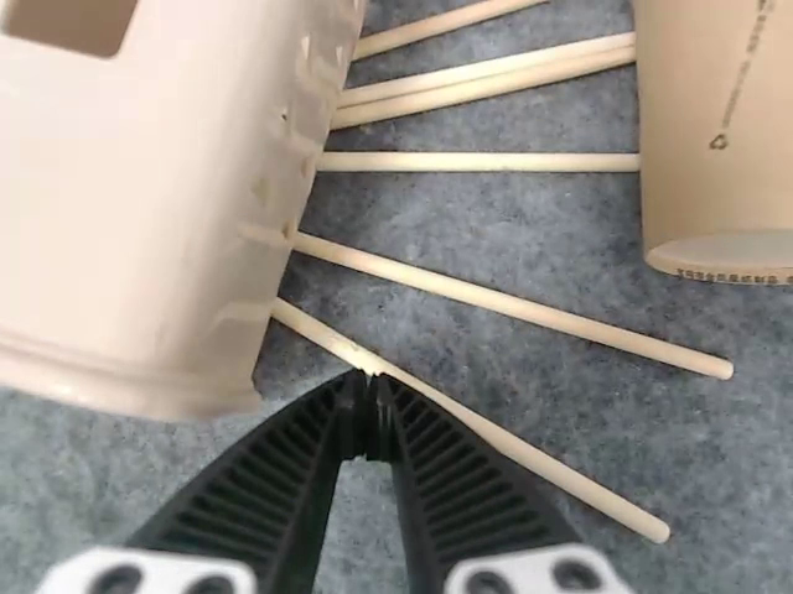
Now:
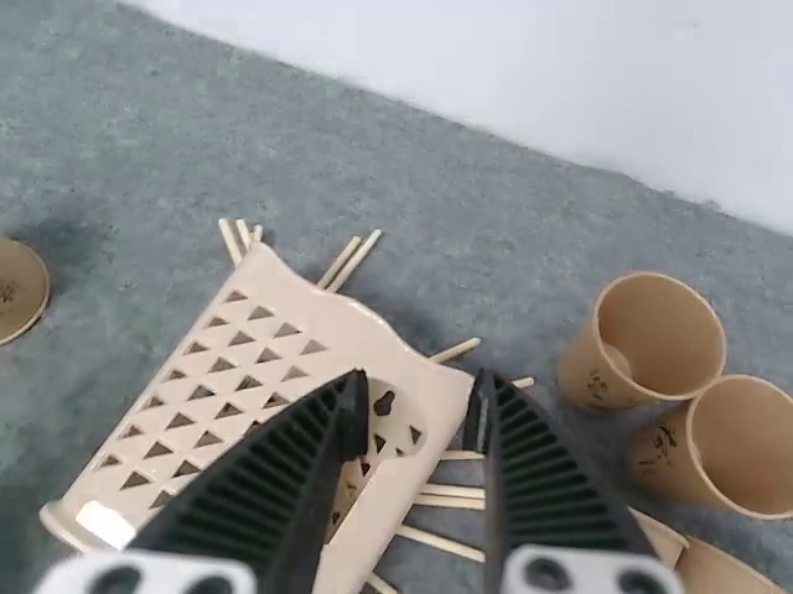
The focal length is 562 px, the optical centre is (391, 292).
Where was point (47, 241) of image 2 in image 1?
out of view
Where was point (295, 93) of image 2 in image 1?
out of view
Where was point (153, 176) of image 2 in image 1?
out of view
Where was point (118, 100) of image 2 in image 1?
out of view
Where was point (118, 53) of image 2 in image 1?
out of view
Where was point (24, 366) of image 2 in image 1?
out of view
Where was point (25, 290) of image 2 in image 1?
out of view
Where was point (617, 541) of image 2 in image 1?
on the gripper
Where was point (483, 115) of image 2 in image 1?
out of view
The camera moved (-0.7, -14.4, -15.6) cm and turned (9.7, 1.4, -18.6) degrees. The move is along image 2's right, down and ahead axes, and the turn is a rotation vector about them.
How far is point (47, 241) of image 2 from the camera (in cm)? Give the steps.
Same point in image 1: out of view, so can't triangulate
Estimated depth ≈ 41.5 cm
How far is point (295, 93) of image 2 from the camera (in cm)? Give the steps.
Same point in image 1: out of view, so can't triangulate
Estimated depth ≈ 51.7 cm
